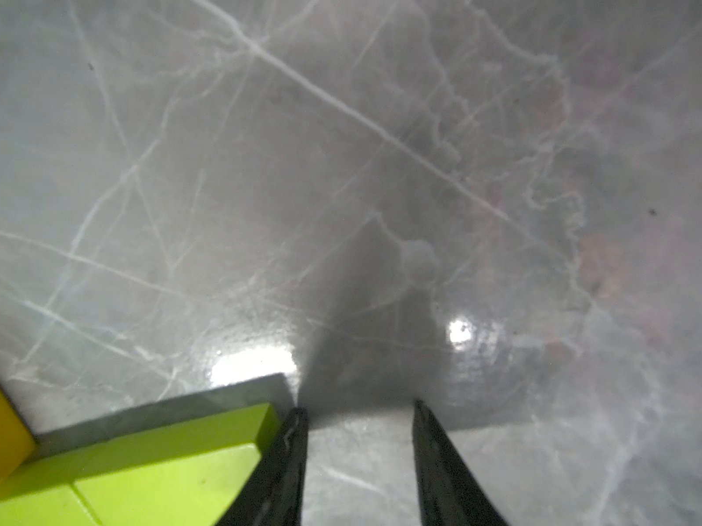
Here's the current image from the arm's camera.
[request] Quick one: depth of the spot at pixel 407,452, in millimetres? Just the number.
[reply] 101
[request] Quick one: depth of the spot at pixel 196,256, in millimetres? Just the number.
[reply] 83
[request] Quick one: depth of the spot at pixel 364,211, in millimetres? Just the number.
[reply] 78
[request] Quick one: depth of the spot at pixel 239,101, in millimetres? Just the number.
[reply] 71
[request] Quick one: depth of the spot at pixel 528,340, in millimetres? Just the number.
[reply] 87
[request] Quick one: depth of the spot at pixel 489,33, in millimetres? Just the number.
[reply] 66
